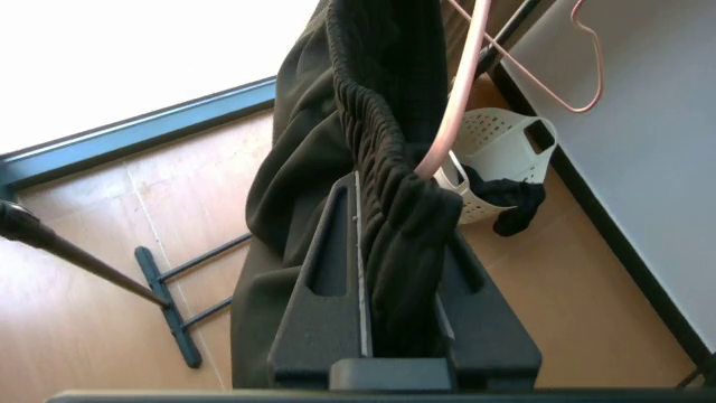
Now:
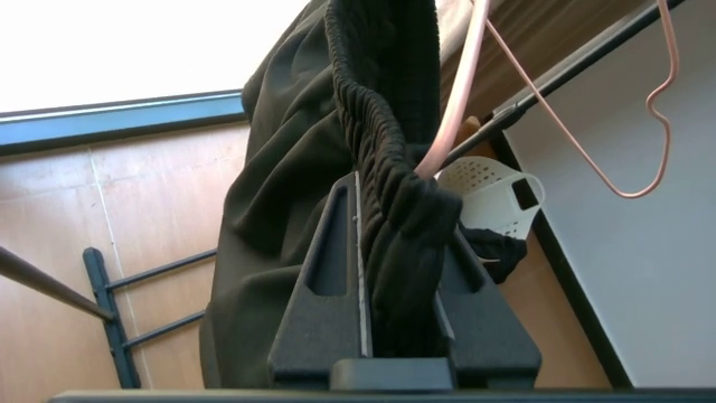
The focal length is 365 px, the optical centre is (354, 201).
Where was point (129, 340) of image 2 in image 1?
[185, 322]
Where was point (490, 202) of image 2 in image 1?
[504, 151]
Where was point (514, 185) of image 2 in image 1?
[526, 130]
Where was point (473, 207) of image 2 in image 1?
[487, 160]
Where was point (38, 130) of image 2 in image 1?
[80, 151]
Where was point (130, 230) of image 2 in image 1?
[170, 227]
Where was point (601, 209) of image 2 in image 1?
[625, 142]
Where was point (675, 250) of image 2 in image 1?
[708, 170]
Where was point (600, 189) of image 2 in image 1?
[621, 121]
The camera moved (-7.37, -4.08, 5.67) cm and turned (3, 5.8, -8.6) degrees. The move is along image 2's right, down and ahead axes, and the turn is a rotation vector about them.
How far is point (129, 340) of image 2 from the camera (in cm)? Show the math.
Same point in image 1: (185, 322)
Lens distortion: small
Corrected for the turn = (185, 322) rotated by (-3, -5.8, 8.6) degrees = (115, 319)
Shift in y = 319 − 340 = -21 px
Pixels from centre = 319 − 201 = 118 px
Depth = (focal length × move down − pixels from centre × move ahead) / shift = (365 × (-4.08) − 118 × 5.67) / (-21) = (-1489.2 − 669.06) / (-21) = -2158.26 / (-21) = 102.8 cm
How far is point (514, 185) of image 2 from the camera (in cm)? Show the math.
Same point in image 1: (526, 130)
Lens distortion: small
Corrected for the turn = (526, 130) rotated by (-3, -5.8, 8.6) degrees = (489, 175)
Shift in x = 489 − 514 = -25 px
Pixels from centre = 489 − 354 = 135 px
Depth = (focal length × move right − pixels from centre × move ahead) / shift = (365 × (-7.37) − 135 × 5.67) / (-25) = (-2690.05 − 765.45) / (-25) = -3455.5 / (-25) = 138.2 cm
